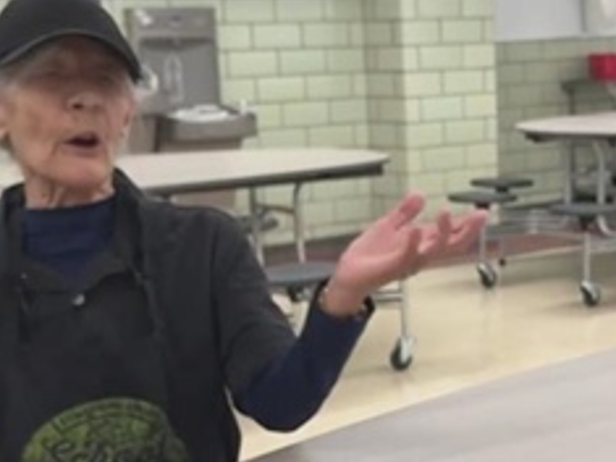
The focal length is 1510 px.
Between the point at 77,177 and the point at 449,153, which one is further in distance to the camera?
the point at 449,153

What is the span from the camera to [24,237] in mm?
1970

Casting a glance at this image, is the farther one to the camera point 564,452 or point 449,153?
point 449,153

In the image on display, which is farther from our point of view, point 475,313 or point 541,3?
point 541,3

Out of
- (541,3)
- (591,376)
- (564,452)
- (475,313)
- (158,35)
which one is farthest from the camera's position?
(541,3)

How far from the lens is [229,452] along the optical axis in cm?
192

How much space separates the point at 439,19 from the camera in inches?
342

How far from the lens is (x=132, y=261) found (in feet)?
6.30

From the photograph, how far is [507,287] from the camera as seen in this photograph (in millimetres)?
7044

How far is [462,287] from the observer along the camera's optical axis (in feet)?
23.3

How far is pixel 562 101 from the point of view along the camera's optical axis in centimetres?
960

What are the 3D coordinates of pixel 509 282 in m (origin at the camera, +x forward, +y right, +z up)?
(7.18, 0.97, -0.24)

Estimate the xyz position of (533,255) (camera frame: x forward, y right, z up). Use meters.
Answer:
(7.91, 1.19, -0.13)

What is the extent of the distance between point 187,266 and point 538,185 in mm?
7843

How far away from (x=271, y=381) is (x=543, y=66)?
7.88 metres

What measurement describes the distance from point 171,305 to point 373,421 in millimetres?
322

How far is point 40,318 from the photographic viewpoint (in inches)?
73.7

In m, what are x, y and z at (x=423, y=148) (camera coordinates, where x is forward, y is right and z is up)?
(8.68, 0.66, 0.48)

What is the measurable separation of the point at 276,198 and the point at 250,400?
6.68m

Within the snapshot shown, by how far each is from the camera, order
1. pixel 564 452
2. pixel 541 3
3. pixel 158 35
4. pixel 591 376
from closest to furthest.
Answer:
1. pixel 564 452
2. pixel 591 376
3. pixel 158 35
4. pixel 541 3

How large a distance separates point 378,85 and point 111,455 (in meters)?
7.07

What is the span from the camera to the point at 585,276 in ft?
21.4

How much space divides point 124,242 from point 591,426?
64 centimetres
